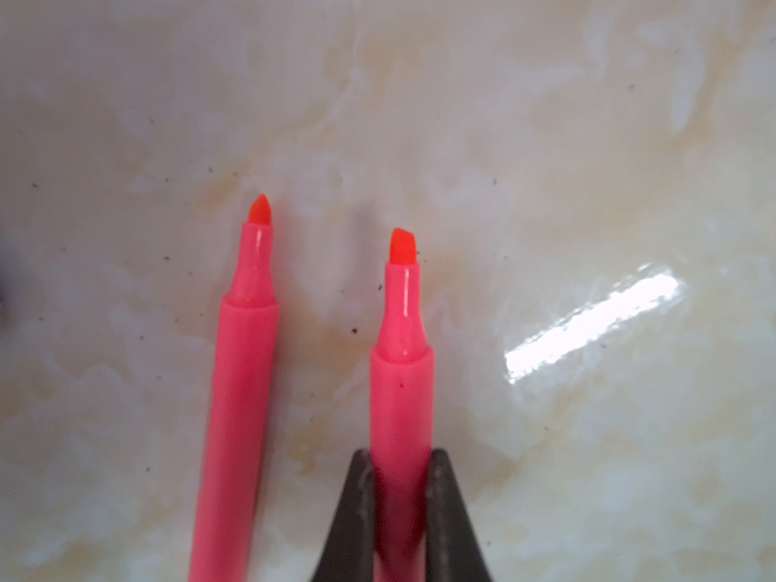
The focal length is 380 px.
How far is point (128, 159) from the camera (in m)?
0.105
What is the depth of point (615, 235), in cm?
10.1
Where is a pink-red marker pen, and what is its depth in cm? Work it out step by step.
Location: (238, 404)
Edge pixels: (212, 393), (268, 400)
Size in pixels = √((268 − 212)² + (400 − 393)²) = 56 px
Real size ≈ 1.5 cm
Distance from the camera = focal length × real size ÷ size in pixels = 380 × 1.5 ÷ 56 = 10.2 cm
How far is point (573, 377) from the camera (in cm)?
10.5
